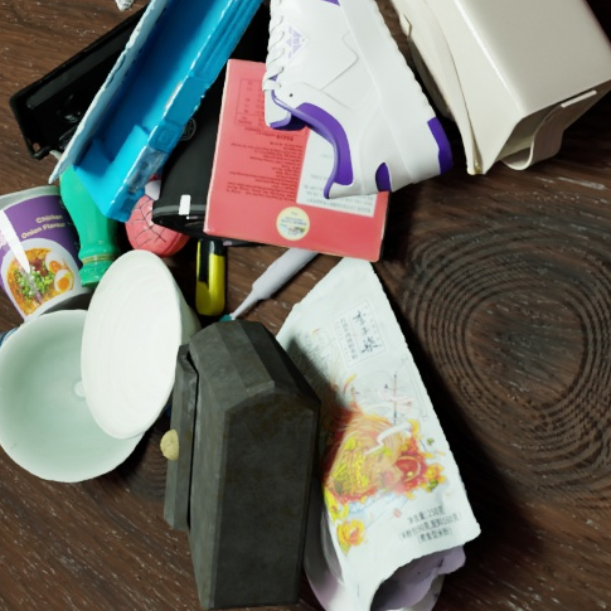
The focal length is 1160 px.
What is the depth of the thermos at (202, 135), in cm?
103.0
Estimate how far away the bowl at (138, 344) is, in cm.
109.4
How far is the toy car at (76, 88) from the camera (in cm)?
113.5
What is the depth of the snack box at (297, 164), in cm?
92.4
